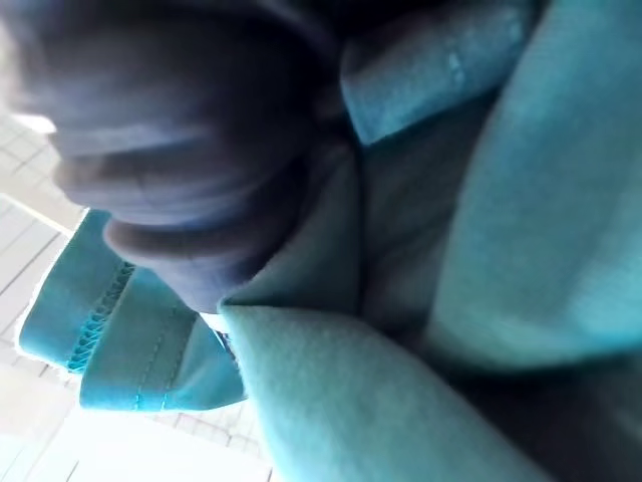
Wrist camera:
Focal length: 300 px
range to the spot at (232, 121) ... 1.8 in.
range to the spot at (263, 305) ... 2.3 in.
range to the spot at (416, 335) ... 2.1 in.
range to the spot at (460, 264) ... 2.5 in.
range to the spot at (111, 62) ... 1.5 in.
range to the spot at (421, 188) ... 2.4 in.
